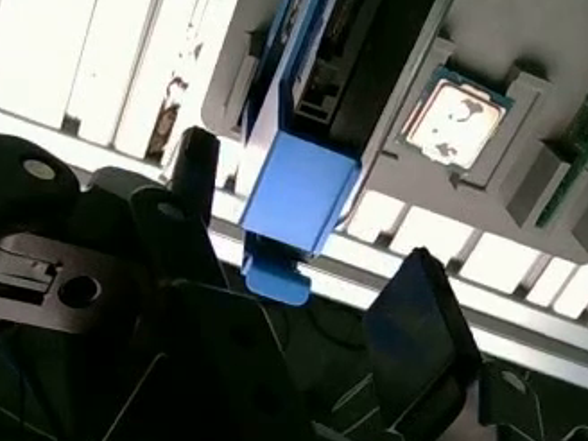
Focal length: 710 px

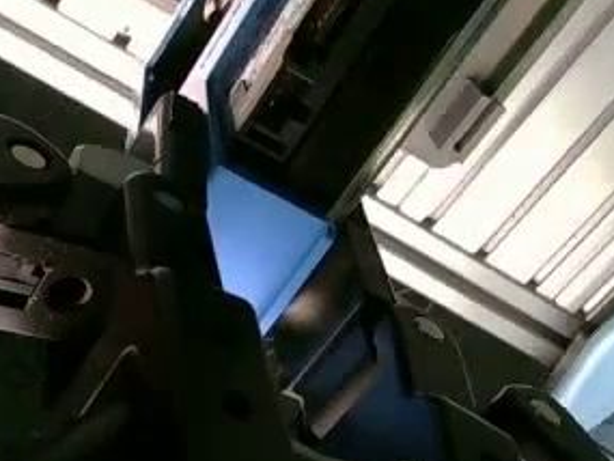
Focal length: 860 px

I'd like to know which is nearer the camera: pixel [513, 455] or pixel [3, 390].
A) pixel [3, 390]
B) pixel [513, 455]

B) pixel [513, 455]

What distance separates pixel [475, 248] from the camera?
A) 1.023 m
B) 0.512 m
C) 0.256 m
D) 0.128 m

B) 0.512 m

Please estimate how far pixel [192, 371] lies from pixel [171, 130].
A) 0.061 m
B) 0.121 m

A) 0.061 m

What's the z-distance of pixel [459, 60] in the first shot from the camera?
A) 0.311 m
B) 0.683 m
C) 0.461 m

A) 0.311 m

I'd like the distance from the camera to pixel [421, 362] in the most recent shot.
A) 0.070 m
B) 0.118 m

B) 0.118 m

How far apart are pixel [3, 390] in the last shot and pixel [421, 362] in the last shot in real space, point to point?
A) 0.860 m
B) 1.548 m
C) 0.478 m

B) 1.548 m

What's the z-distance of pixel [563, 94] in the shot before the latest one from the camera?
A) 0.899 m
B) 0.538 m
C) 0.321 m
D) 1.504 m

C) 0.321 m

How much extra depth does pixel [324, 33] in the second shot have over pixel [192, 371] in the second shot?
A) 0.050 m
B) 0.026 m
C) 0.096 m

A) 0.050 m

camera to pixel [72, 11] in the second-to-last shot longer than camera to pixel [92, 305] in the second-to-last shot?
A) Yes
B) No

A) Yes

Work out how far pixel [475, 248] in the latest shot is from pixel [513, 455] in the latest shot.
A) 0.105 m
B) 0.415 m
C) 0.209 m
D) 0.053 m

B) 0.415 m

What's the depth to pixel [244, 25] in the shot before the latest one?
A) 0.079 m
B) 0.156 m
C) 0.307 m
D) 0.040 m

C) 0.307 m

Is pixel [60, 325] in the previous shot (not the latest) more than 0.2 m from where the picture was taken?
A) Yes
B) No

B) No

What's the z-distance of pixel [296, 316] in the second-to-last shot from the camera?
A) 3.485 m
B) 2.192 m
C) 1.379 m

C) 1.379 m

